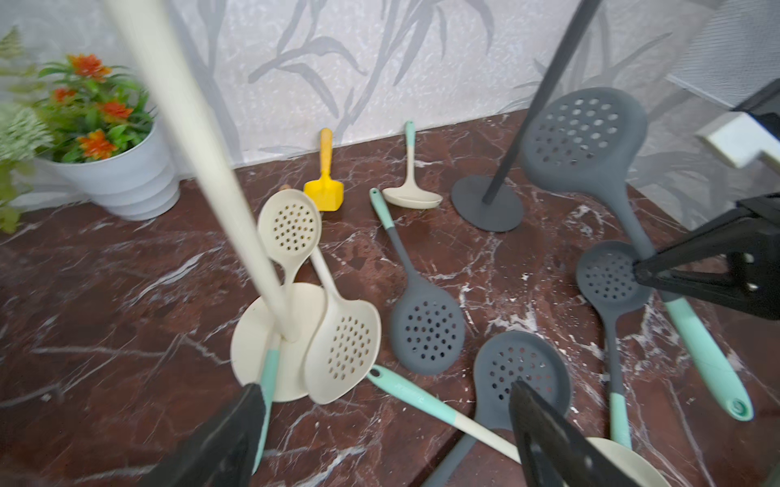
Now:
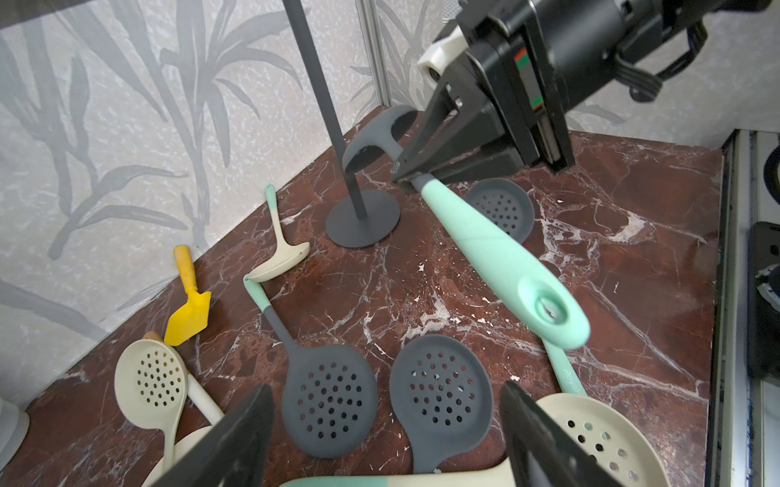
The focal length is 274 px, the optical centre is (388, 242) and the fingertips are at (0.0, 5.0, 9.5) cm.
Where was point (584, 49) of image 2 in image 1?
out of view
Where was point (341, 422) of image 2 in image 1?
[432, 351]
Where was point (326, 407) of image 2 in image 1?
[426, 333]
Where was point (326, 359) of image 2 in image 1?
[440, 300]
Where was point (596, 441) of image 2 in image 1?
out of view
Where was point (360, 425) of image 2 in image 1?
[443, 362]
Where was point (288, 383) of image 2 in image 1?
[406, 298]
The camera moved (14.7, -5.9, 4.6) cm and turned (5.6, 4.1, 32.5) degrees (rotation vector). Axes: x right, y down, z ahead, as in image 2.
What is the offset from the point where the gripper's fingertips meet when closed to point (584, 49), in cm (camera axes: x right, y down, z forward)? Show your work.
Match in image 1: out of view, so can't triangulate
Depth ≈ 13.2 cm
Right of the camera ≈ 9.5 cm
Down from the camera ≈ -8.7 cm
From the fingertips = (right, down, depth) - fingertips = (9.5, -8.7, 13.2) - (0.0, 5.0, 9.5) = (9.5, -13.7, 3.7) cm
Between the fingers? no
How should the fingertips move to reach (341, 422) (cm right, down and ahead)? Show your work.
Match in image 1: (432, 351)
Lens distortion: small
Corrected for the turn = (432, 351) rotated by (-5.6, -4.1, -32.5) degrees = (474, 343)
Parallax in x = 474 - 341 = 133 px
Pixels from centre = 474 - 388 = 86 px
Depth = (focal length · move right - pixels from centre · move ahead) / parallax = (274 · 14.7 - 86 · 4.6) / 133 = (4027.8 - 395.6) / 133 = 3632.2 / 133 = 27.3 cm
Right of the camera ≈ -4.6 cm
Down from the camera ≈ 16.9 cm
From the fingertips = (right, down, depth) - fingertips = (-4.6, 16.9, 27.3) - (0.0, 5.0, 9.5) = (-4.6, 11.9, 17.8) cm
Between the fingers? no
